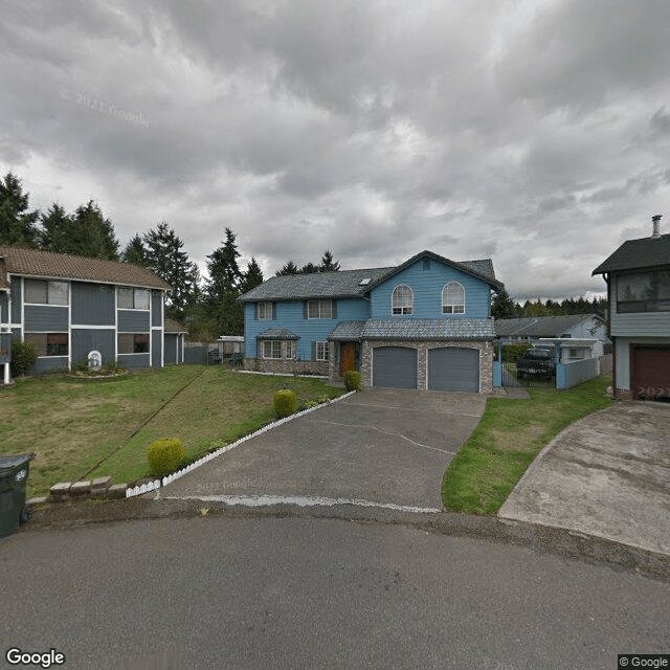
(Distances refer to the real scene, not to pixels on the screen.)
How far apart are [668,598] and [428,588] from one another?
288 centimetres

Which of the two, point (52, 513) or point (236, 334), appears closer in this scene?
point (52, 513)

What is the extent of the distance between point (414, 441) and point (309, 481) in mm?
3879

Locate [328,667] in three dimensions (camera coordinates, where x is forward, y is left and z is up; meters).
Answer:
(3.00, 0.06, -3.14)

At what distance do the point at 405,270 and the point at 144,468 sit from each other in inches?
645

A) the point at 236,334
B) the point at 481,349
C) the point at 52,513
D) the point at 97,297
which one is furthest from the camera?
the point at 236,334

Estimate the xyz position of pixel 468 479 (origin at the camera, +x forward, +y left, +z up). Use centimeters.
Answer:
(691, -291, -316)

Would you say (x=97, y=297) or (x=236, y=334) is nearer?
(x=97, y=297)

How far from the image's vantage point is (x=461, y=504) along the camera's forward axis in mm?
5922

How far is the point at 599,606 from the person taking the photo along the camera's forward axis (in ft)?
12.2

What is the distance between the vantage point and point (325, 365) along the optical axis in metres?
23.6

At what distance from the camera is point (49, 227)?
46219mm

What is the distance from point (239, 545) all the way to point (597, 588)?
479 cm

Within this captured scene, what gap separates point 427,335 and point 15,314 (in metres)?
25.5

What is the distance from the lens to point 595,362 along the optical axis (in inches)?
910

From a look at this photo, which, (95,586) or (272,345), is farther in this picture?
(272,345)

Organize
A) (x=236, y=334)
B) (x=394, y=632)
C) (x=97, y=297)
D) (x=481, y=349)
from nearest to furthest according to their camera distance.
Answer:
1. (x=394, y=632)
2. (x=481, y=349)
3. (x=97, y=297)
4. (x=236, y=334)

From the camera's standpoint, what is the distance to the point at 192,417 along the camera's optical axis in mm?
12469

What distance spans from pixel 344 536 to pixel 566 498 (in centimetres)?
453

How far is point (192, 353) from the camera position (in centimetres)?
3341

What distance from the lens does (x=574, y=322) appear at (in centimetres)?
3456

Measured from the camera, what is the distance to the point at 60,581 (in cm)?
404

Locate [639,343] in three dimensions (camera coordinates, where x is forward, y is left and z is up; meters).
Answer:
(15.45, -14.80, -0.43)
